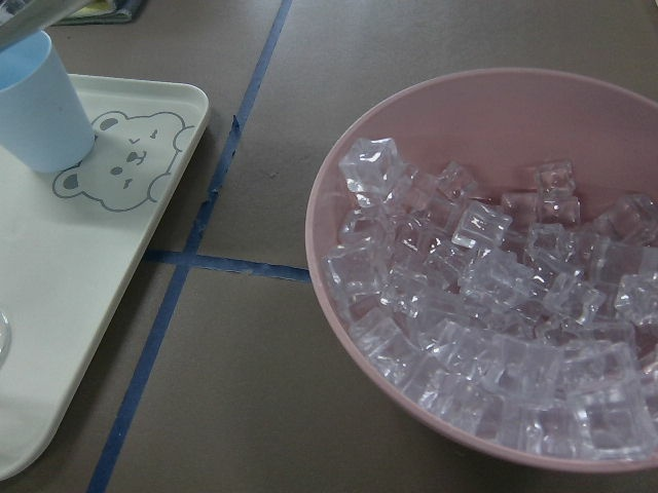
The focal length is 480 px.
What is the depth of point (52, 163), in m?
0.364
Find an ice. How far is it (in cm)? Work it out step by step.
Pixel: (483, 226)
Edge pixels: (460, 219), (502, 238)
Apparent size = √((502 - 460)² + (238 - 219)²) = 46 px
Actual size ≈ 2.5 cm
Distance from the camera = focal length × actual size / apparent size = 480 × 2.5 / 46 = 26.1 cm
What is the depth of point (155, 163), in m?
0.373
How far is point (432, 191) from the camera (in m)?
0.279
